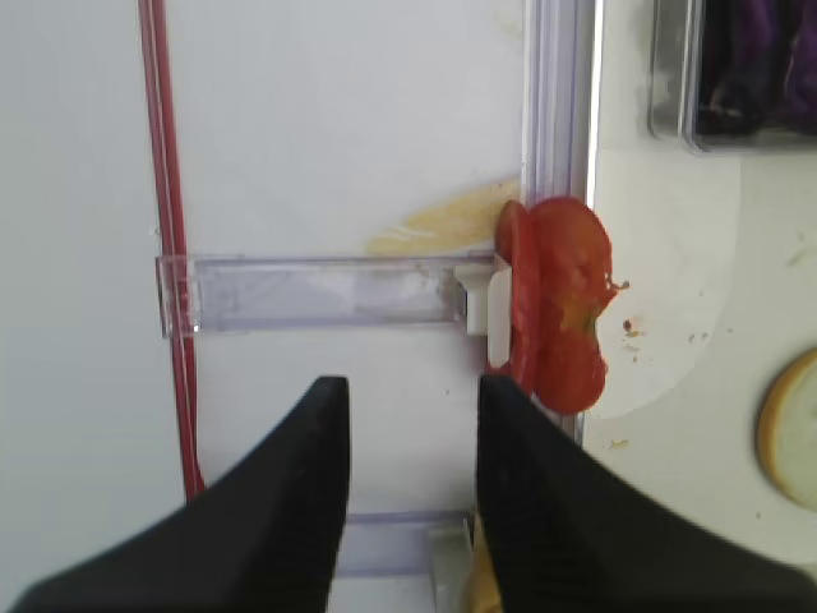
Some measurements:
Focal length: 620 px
<question>Which way is the tomato slices at column 555, row 299 from the fingertips, left or right, and how far? (Unit: m) Return JSON. Count left as positive.</question>
<answer>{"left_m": -0.059}</answer>
<question>Looking down the gripper's axis, how far ahead of the tips is the tomato slices at column 555, row 299? (Unit: m) Return JSON.</question>
<answer>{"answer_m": 0.129}</answer>
